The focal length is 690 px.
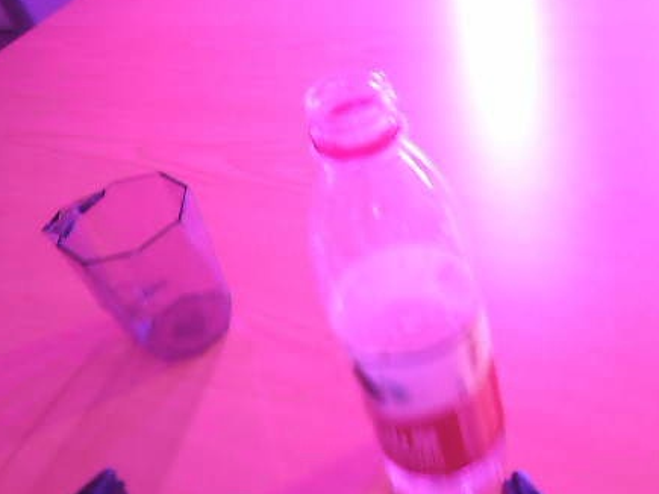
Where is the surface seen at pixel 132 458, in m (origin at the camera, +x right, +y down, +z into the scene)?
(-0.116, 0.126, 0.425)

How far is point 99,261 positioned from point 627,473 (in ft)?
1.011

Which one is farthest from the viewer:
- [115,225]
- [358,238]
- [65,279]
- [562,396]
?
[65,279]

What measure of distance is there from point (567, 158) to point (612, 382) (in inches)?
8.41

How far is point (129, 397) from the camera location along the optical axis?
462 mm

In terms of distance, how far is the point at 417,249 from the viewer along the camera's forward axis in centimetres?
24.9

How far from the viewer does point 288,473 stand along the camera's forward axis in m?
0.389

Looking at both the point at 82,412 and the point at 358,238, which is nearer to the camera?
the point at 358,238

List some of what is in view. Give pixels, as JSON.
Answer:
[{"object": "mineral water bottle", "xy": [403, 325]}]

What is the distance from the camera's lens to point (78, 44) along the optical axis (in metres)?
0.965

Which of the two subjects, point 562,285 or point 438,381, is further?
point 562,285

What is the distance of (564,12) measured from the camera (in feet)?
2.319

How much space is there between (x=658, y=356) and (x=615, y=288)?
57 millimetres

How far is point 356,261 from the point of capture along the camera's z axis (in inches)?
9.89

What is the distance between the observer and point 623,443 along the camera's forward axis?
1.147ft

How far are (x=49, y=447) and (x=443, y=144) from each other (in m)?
0.371

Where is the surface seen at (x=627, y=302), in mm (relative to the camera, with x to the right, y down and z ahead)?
(184, 34, 414)

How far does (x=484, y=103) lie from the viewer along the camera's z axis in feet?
2.020
